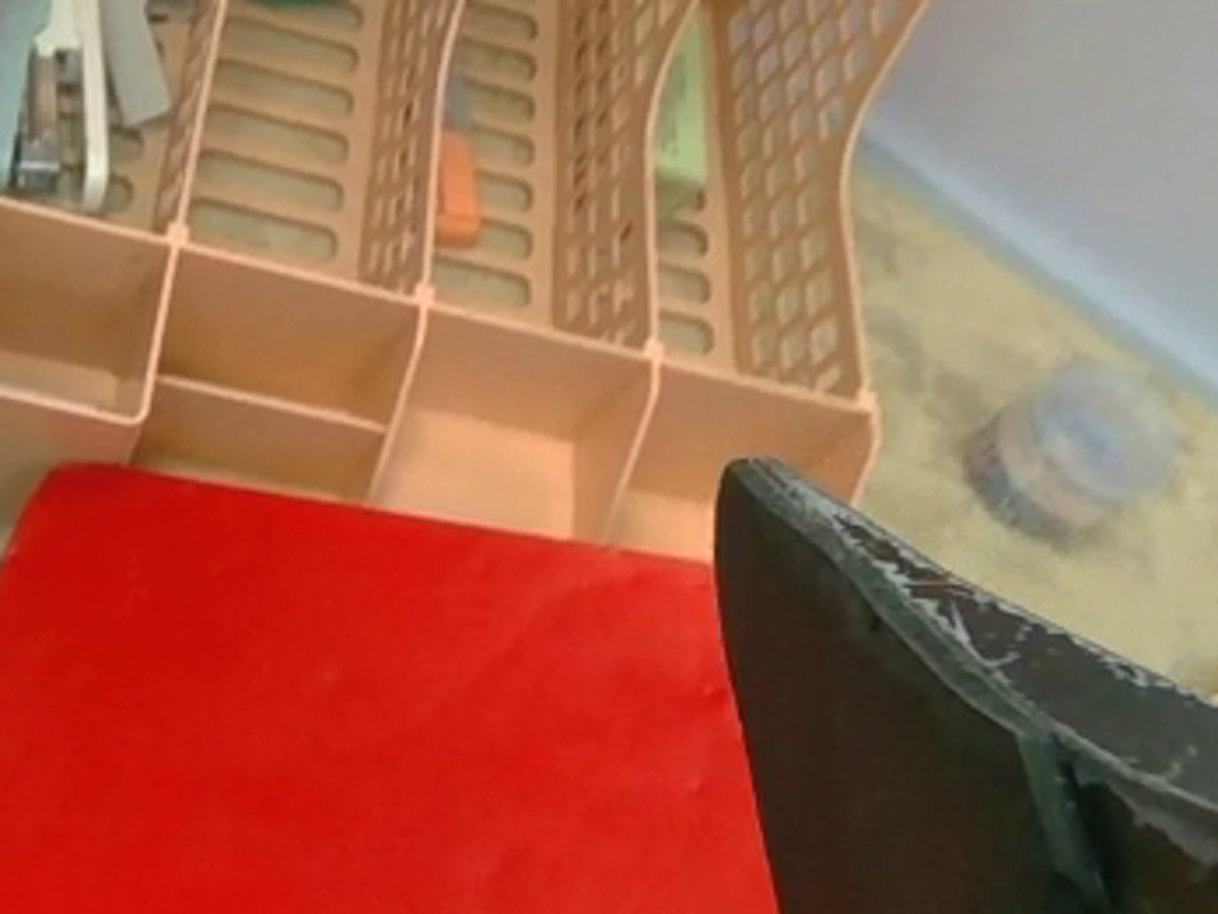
<question>How long is the small round container at column 1076, row 453 please? Round it. Use a full sentence.</question>
<answer>Along its longest axis, the small round container at column 1076, row 453 measures 0.08 m.</answer>
<question>What's the grasp width for the small round container at column 1076, row 453? Round it. Use a full sentence.</question>
<answer>Edge to edge, the small round container at column 1076, row 453 spans 0.05 m.</answer>
<question>So how far away from us is the small round container at column 1076, row 453 in this picture? Round it. Use a full sentence.</question>
<answer>The small round container at column 1076, row 453 appears at a camera distance of 0.59 m.</answer>
